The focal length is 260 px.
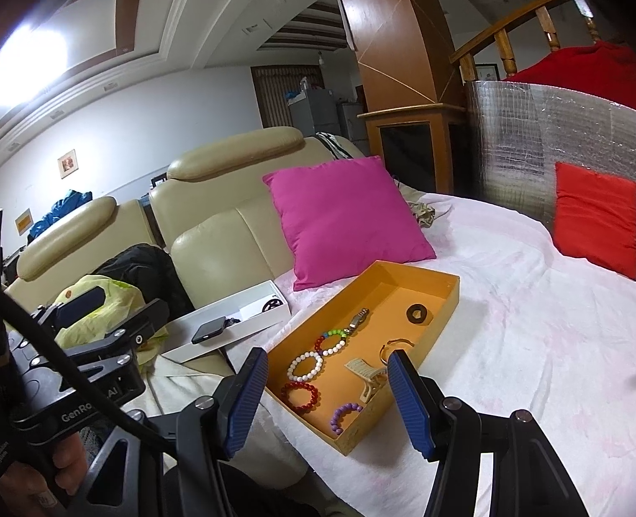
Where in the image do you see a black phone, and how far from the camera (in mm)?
(209,332), 474 mm

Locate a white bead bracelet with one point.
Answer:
[306,366]

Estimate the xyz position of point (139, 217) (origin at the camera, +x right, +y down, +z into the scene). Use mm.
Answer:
(-657, -168, 773)

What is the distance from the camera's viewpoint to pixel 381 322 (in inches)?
18.39

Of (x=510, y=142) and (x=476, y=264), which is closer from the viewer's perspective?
(x=476, y=264)

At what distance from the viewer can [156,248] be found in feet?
2.168

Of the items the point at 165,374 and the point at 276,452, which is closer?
the point at 276,452

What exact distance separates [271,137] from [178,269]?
0.554 meters

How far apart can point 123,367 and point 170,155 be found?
4175 millimetres

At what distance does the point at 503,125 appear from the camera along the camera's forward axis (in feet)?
2.544

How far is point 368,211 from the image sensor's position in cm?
65.6

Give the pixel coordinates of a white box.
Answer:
[234,321]

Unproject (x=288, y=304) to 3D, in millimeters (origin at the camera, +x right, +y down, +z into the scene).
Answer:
(-72, 109, 606)

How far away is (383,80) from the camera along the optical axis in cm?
93.4

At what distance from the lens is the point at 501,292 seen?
17.76 inches

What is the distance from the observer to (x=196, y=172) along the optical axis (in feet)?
2.397

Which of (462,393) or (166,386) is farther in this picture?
(166,386)

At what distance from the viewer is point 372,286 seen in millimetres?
565

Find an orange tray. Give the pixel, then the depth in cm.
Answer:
(426, 279), 48.9 cm

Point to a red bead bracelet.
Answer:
[301, 397]

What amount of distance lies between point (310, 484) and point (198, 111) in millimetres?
4537

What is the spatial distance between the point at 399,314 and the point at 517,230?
487 millimetres

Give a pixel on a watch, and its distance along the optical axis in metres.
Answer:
[358,317], 0.476 metres
